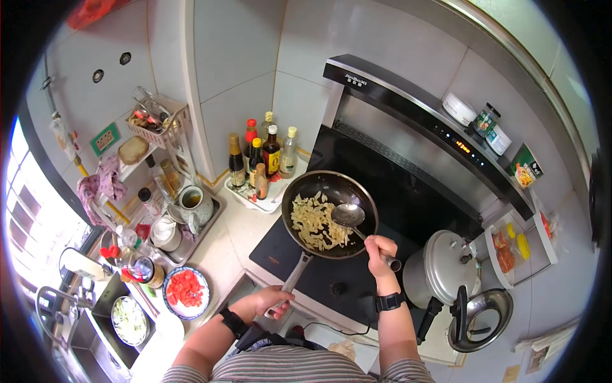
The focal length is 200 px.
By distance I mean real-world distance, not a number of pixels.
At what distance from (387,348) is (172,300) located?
2.077 feet

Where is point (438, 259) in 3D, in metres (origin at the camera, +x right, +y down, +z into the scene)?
(0.390, 0.182, 0.460)

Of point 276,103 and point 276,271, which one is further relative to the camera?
point 276,103

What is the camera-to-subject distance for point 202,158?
2.090 ft

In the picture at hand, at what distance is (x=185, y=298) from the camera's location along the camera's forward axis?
491 millimetres

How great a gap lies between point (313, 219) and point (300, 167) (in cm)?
30.9

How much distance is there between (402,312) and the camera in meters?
0.331

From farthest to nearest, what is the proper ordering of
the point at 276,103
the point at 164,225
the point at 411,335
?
the point at 276,103, the point at 164,225, the point at 411,335

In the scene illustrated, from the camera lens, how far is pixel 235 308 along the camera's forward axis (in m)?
0.357

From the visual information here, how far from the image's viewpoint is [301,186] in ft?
2.280

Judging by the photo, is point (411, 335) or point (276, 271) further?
point (276, 271)

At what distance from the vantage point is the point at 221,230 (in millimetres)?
677

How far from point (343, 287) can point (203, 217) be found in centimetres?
54.7

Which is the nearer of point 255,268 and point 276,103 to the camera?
point 255,268

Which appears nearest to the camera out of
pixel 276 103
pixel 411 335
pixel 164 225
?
pixel 411 335

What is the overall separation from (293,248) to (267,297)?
1.020ft

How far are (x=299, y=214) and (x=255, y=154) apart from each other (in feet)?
0.885

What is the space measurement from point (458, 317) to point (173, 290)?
0.907 m

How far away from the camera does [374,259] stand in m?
0.349

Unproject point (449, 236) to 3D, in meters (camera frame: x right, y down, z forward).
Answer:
(0.485, 0.129, 0.519)

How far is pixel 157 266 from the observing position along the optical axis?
48.4cm

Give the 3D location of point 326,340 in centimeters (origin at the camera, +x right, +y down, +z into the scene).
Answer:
(15.1, 101.1, 112.0)

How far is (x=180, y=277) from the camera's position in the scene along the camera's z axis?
20.65 inches
